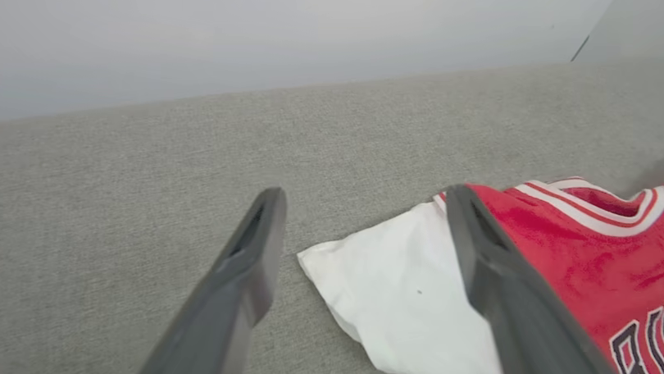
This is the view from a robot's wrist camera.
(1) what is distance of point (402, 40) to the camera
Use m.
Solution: Approximately 0.516 metres
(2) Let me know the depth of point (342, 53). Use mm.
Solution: Approximately 510 millimetres
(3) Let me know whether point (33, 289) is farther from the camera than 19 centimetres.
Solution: Yes
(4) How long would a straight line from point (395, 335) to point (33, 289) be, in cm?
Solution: Approximately 20.7 centimetres
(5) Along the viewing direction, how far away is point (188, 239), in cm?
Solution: Approximately 27.3 centimetres
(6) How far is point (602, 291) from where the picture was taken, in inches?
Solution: Approximately 10.5 inches
